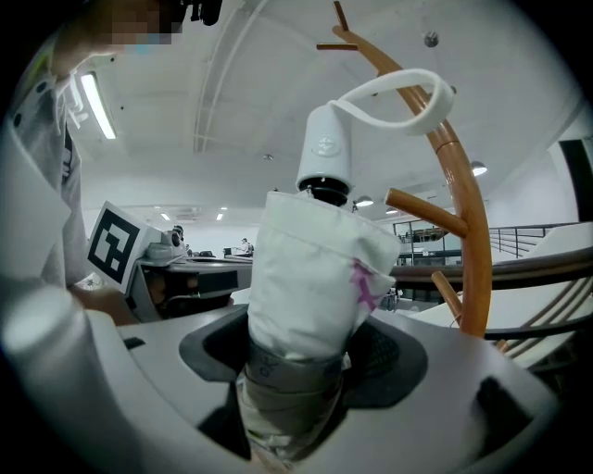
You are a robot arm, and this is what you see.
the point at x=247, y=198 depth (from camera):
355.2 cm
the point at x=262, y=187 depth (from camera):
370.0 cm
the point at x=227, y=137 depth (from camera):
243.1 cm
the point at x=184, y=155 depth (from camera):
240.3 cm
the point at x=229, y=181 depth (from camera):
318.3 cm
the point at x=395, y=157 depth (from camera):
324.5 cm
